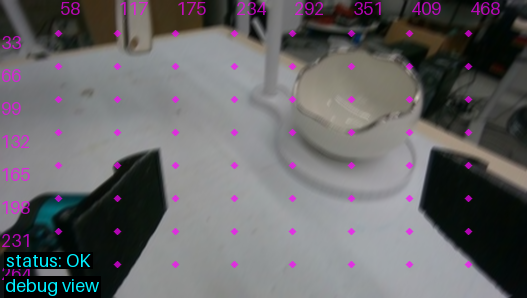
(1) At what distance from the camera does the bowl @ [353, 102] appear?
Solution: Close to 0.337 m.
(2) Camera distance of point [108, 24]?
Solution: The depth is 1.757 m.
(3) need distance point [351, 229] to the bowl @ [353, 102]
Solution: About 0.161 m, straight-line.
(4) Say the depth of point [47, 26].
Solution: It's 2.141 m away.
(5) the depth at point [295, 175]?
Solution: Point [295, 175] sits about 0.297 m away.
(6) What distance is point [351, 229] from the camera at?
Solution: Looks like 0.251 m.
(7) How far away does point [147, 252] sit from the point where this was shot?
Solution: The camera is 0.222 m from point [147, 252].
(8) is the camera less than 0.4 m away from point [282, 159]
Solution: yes
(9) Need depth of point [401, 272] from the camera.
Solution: It's about 0.221 m away.
